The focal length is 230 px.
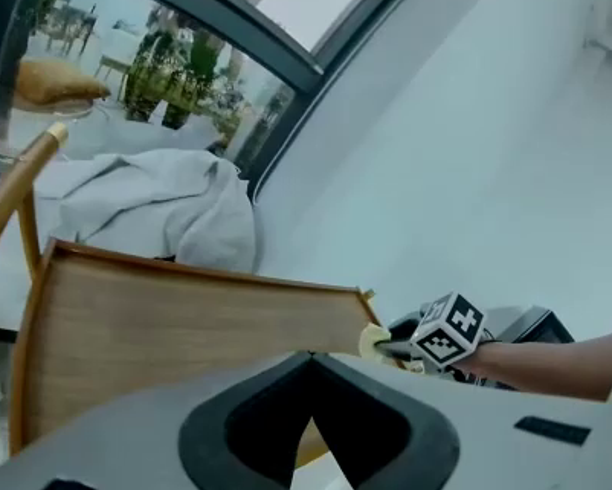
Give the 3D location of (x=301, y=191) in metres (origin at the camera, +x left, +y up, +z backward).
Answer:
(0.013, 0.151, -0.638)

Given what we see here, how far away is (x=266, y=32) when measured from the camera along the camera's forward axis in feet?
1.479

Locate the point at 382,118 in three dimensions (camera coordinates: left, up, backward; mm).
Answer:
(-180, 298, -487)

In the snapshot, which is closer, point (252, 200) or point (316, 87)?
point (316, 87)

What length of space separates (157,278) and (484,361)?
1.506 feet

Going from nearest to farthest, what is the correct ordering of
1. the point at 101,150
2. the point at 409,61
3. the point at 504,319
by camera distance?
1. the point at 409,61
2. the point at 101,150
3. the point at 504,319

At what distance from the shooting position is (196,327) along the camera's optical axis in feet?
0.925

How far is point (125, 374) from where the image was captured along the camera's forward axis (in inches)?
7.33

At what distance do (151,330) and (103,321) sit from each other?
58mm

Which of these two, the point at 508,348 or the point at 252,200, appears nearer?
the point at 508,348

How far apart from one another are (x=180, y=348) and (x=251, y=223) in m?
0.377

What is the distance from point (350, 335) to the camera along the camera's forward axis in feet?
1.576

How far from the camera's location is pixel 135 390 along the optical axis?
0.597ft

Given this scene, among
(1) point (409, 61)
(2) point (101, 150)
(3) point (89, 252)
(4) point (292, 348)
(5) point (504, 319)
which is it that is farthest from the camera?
(5) point (504, 319)

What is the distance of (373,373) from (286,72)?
2.364 ft

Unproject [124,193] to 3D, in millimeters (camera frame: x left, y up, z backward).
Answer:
(421, 120, -446)

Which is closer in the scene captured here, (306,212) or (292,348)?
(292,348)

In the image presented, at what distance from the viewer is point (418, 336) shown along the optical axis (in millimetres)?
290

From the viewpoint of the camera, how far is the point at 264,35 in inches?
18.01

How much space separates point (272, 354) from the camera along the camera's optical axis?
33.0 cm

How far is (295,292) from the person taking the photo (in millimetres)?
467

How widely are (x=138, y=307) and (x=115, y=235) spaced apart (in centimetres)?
31.7

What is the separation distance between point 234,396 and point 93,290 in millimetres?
272
